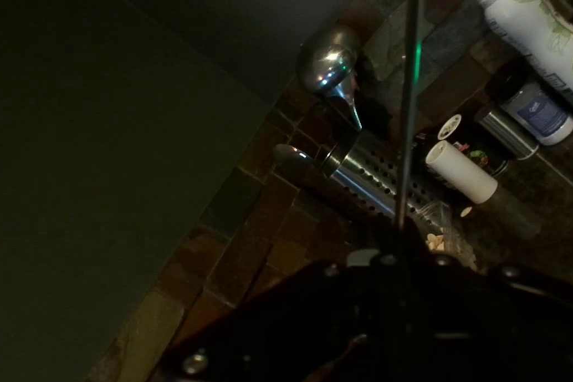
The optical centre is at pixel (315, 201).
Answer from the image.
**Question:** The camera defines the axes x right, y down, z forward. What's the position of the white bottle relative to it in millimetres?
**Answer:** [245, -146, 404]

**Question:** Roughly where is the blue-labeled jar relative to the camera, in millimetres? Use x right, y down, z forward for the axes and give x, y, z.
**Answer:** [221, -125, 455]

